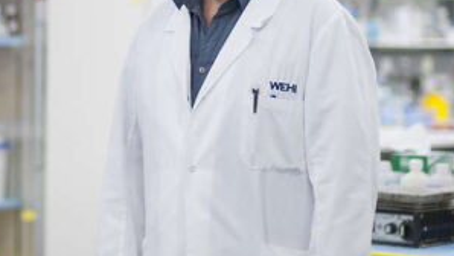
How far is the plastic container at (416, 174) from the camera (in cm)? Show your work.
Edge pixels: (414, 158), (414, 190)
Real span ≈ 9.2 cm
Apparent span = 190 − 158 = 32 px
Focal length ≈ 1400 px
Distance = focal length × real span ÷ apparent span = 1400 × 9.2 ÷ 32 = 402.5 cm
